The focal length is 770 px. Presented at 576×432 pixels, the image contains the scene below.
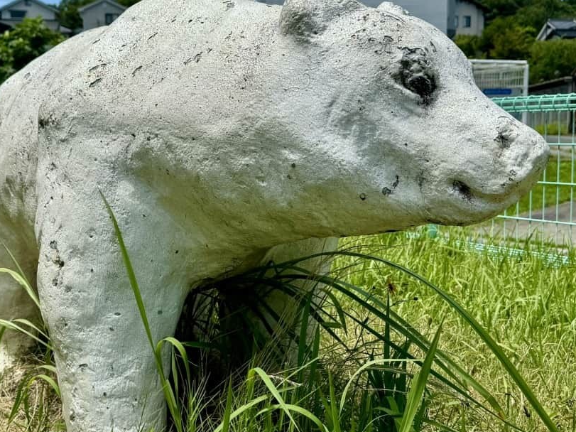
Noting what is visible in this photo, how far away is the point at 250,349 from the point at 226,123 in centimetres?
85

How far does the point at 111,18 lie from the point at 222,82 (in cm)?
7004

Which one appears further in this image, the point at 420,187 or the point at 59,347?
the point at 59,347

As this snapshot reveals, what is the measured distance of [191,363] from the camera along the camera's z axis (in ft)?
7.23

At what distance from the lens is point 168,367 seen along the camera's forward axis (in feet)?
6.64

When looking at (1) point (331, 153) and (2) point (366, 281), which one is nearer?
(1) point (331, 153)

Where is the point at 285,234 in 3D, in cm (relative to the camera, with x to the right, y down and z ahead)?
(-1, 4, 185)

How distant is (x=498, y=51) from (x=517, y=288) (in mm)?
47263

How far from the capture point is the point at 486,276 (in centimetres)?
392

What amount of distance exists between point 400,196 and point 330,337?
158cm

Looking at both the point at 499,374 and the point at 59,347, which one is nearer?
the point at 59,347

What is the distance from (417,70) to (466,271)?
8.71 ft

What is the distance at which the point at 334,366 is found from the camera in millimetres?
2352

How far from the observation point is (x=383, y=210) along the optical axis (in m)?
1.66

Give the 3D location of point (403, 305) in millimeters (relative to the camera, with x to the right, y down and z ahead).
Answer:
(539, 416, 3642)

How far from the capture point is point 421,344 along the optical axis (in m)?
1.91

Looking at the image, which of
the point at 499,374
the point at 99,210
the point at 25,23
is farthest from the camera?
the point at 25,23

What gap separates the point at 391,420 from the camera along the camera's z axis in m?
2.10

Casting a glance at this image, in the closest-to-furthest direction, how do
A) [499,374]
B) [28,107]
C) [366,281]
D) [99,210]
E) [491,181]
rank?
[491,181]
[99,210]
[28,107]
[499,374]
[366,281]

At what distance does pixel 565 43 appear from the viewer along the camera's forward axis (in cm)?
4385

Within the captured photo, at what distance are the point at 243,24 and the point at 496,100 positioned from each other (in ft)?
11.8

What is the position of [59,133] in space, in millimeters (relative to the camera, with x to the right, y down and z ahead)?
(-568, -204, 1882)

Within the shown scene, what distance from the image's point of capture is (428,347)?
6.49 feet
